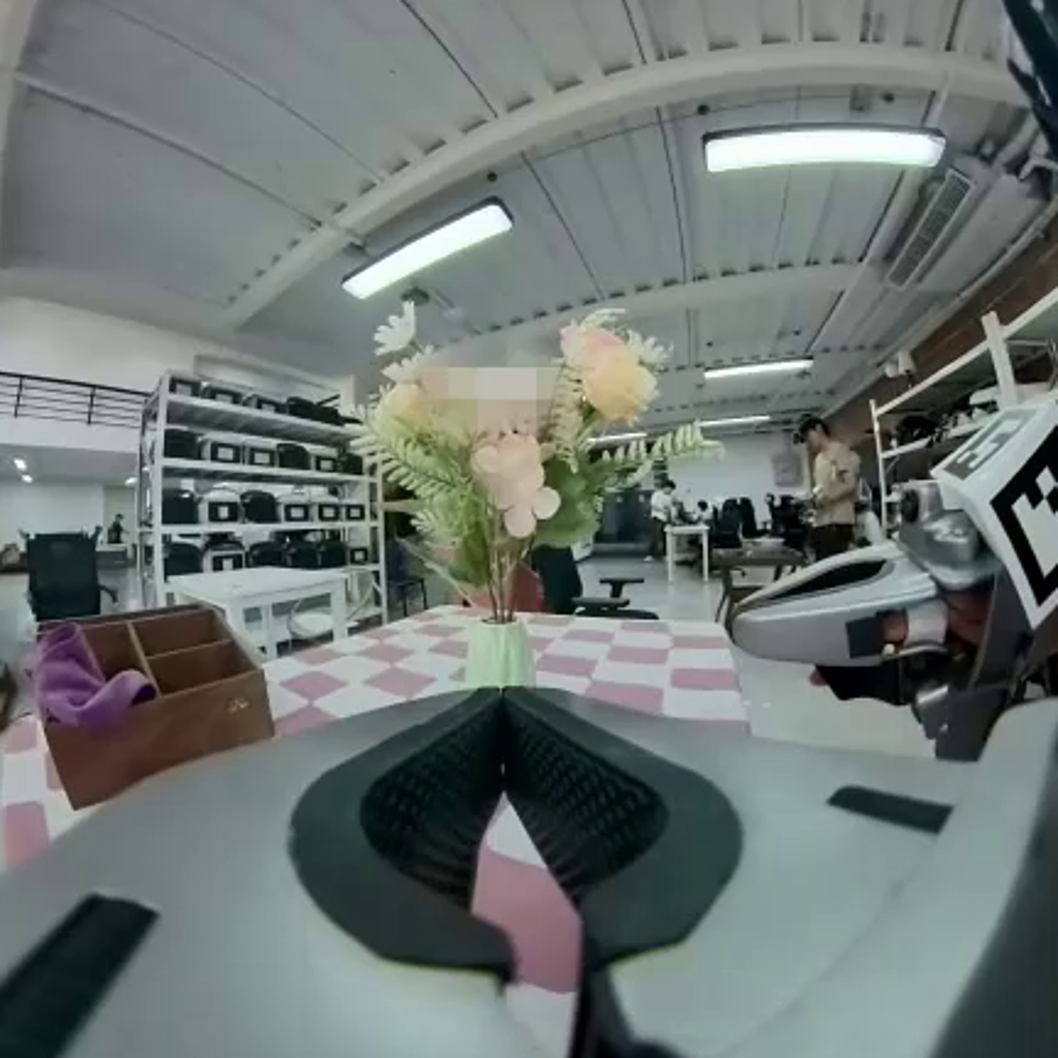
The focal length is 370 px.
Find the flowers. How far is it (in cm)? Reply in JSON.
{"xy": [498, 437], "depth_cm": 18.5}
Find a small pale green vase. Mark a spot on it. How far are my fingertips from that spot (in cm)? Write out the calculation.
Where the fingertips would meet: pixel (521, 679), depth ~ 11.0 cm
Small pale green vase: pixel (498, 652), depth ~ 25.4 cm
Forward = object depth - fingertip depth = 25.4 - 11.0 = 14.4 cm
Right of the fingertips ~ -0.7 cm
Down from the fingertips ~ 4.9 cm
Distance = sqrt(forward**2 + right**2 + down**2) = sqrt(14.4**2 + (-0.7)**2 + 4.9**2) = 15.2 cm
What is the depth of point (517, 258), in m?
2.396
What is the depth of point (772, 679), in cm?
174.8
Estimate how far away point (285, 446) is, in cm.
267.8
